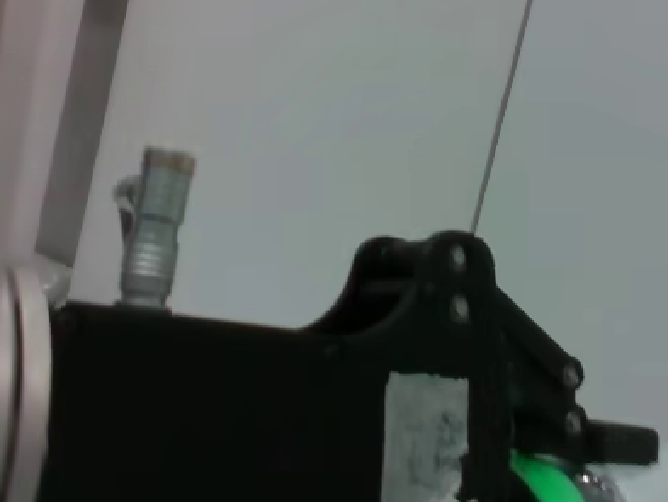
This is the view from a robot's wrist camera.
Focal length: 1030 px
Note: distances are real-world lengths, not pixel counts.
Query: Tell me how far it is between the spot at (651, 382) and the spot at (594, 143). Reply in plain English.
Result: roughly 11.9 cm
Query: Check whether the distance from the camera to the spot at (594, 143) exceeds 30 cm.
Result: Yes.
Query: Find the distance between the spot at (422, 145) and the spot at (651, 354). Reply in plain English.
Result: Approximately 17.7 cm.
Query: Estimate the distance from the camera to the spot at (651, 354). Reply in plain English.
Result: Around 46.7 cm.
Query: which is deeper the spot at (259, 305) or the spot at (554, 45)
Reply in plain English.
Result: The farther one is the spot at (259, 305).
Query: Which is nearer in depth, the spot at (651, 382) or the spot at (172, 36)? Reply in plain English.
Result: The spot at (651, 382), I think.
Query: What is the depth value of the spot at (422, 145)? Reply in plain English.
Result: Its depth is about 57.0 cm.
Query: How far is the spot at (554, 45) to the spot at (172, 36)? Reply in plain English.
Result: Roughly 30.6 cm in a straight line.
